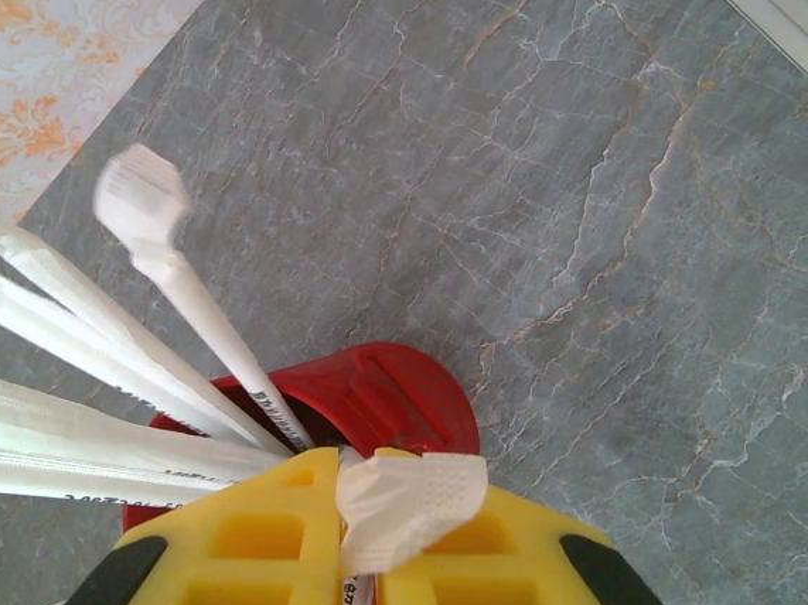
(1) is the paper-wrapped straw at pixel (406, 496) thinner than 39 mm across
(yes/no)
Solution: Yes.
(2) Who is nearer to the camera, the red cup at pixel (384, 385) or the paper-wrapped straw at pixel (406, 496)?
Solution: paper-wrapped straw
